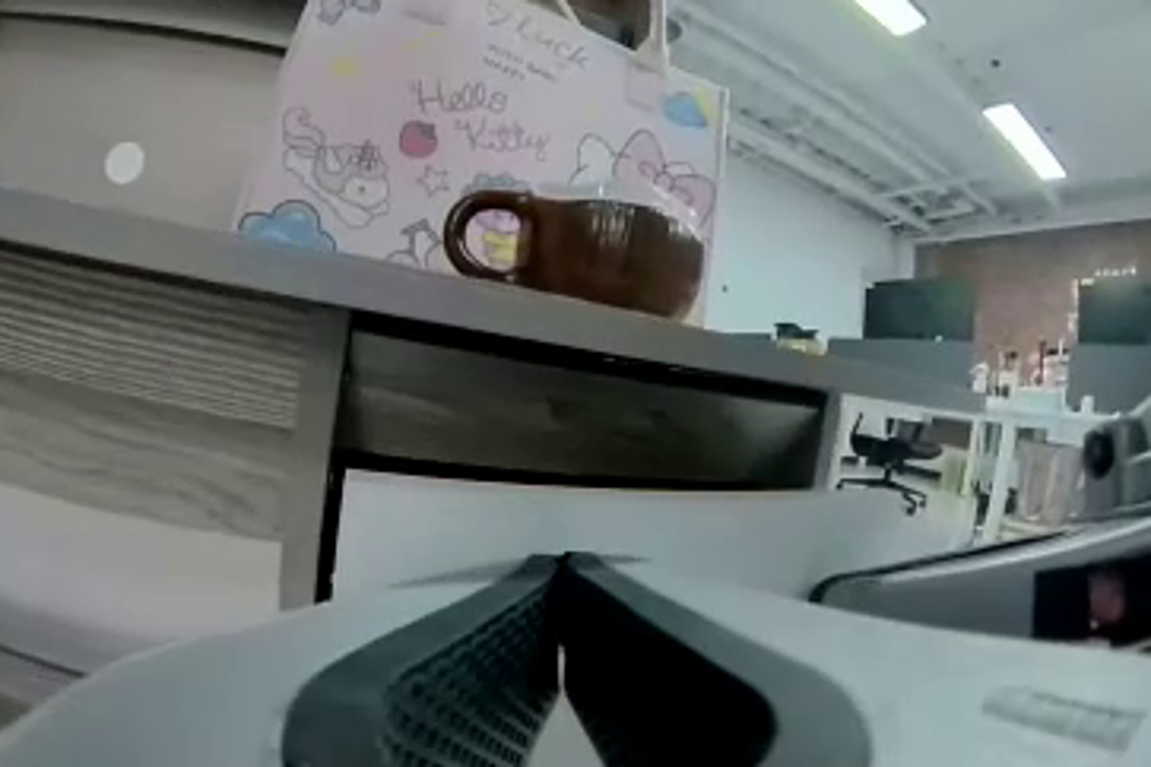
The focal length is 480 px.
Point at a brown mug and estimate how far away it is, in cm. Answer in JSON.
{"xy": [588, 251], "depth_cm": 21.3}
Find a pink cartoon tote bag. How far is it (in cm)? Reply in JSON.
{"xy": [486, 122], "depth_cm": 31.8}
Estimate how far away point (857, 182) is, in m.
4.725
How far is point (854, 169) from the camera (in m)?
4.638
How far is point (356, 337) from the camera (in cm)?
14.1
